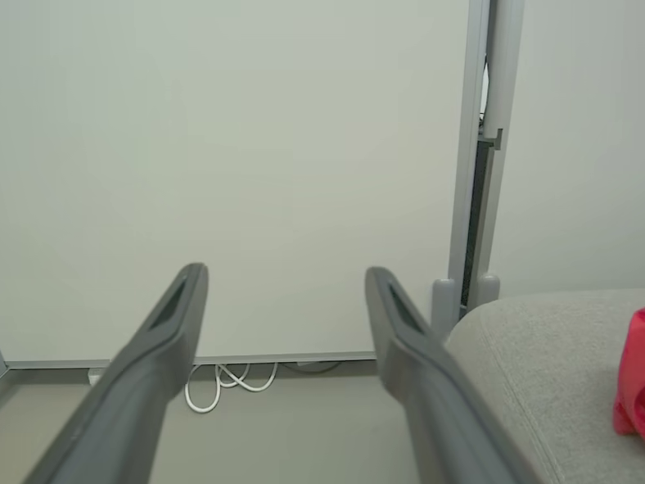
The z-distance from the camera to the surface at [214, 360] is 82.4 cm.
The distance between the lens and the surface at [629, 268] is 76.3 cm.
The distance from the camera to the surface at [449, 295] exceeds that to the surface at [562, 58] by 14.9 cm.
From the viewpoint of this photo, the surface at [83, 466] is 5.5 cm away.
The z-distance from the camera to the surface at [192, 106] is 64.0 cm.
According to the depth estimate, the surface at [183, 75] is 62.3 cm from the camera.
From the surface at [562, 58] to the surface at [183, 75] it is 58.0 cm.
